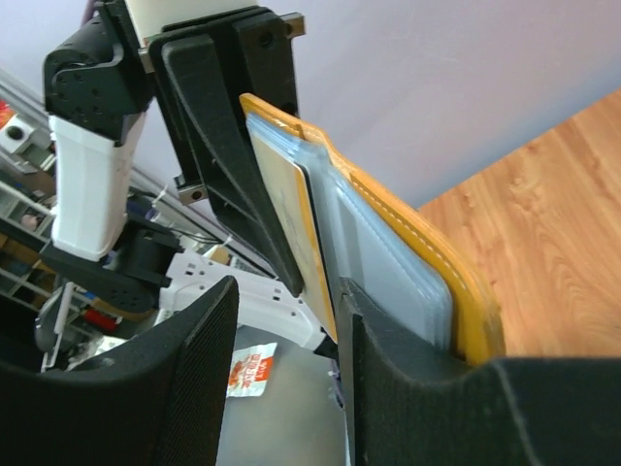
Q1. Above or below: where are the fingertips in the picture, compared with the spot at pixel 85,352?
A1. above

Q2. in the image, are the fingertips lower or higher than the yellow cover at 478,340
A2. higher

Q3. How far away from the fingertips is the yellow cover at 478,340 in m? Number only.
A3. 0.074

